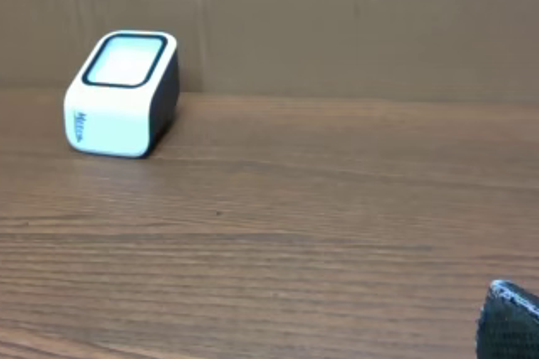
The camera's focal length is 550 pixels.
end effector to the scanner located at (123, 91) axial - 15.9 inches
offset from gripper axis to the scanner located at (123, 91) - Left: 3.4 inches, down: 5.0 inches
